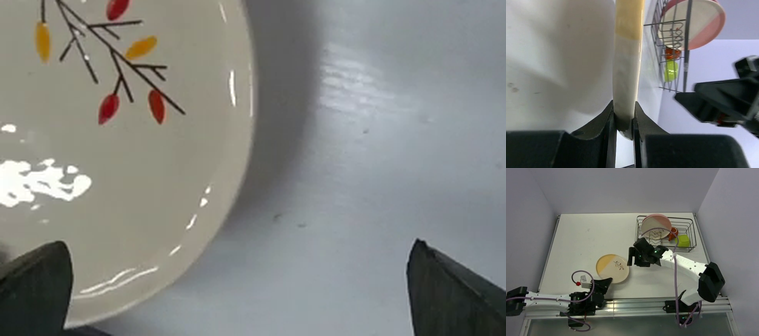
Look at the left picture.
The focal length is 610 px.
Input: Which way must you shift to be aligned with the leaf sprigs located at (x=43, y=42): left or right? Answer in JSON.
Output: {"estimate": "left"}
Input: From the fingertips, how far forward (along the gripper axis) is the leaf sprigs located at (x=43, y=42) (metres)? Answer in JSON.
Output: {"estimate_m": 0.115}
